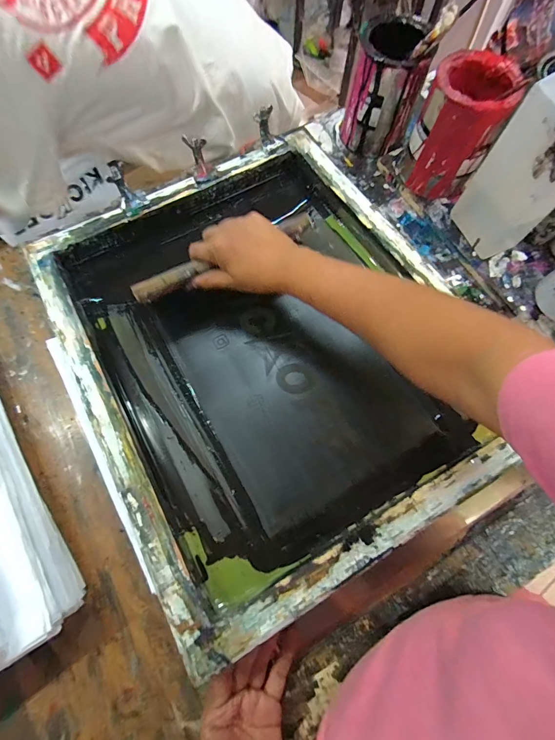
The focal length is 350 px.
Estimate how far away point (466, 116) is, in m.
0.458
